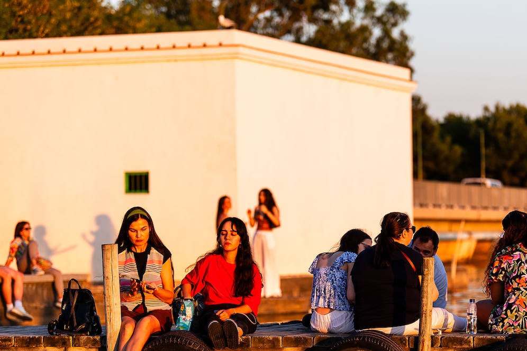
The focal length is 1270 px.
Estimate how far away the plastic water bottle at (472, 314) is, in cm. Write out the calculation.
Endpoints: (471, 298), (471, 334)
Real size ≈ 32.8 cm
Size in pixels = 334 − 298 = 36 px
Depth = focal length × real size ÷ size in pixels = 1270 × 32.8 ÷ 36 = 1157.1 cm
